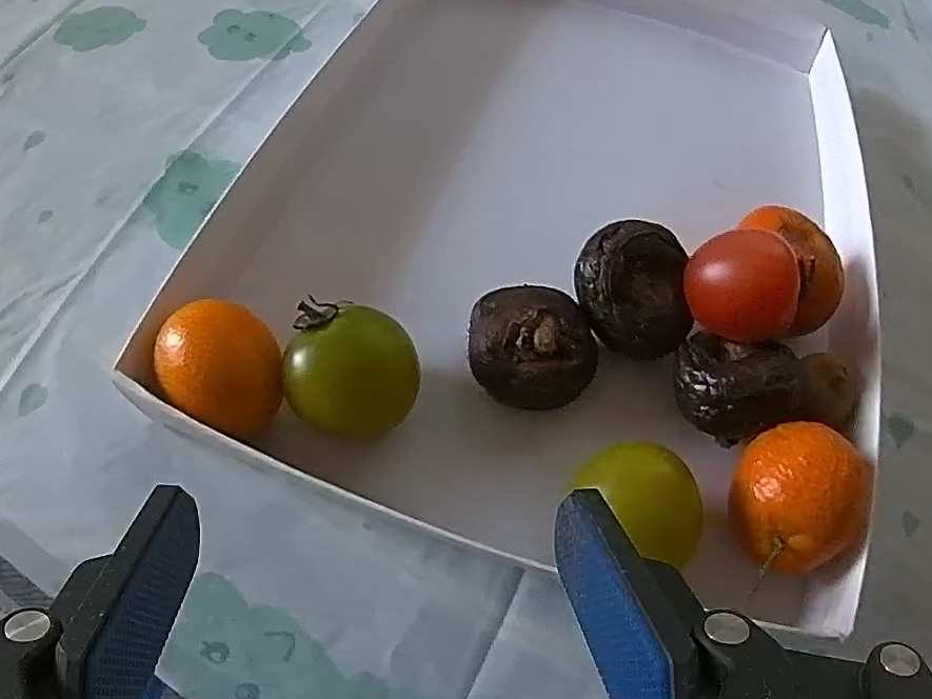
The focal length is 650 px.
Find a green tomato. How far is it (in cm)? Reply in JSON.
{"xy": [350, 361], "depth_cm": 16.0}
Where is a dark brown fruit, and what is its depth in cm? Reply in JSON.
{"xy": [531, 342], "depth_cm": 16.6}
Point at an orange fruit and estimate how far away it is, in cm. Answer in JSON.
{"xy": [215, 352], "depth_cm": 16.6}
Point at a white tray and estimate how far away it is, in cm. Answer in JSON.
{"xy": [526, 96], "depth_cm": 25.4}
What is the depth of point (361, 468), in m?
0.18
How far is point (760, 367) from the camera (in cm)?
14.7
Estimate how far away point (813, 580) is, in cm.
14.3
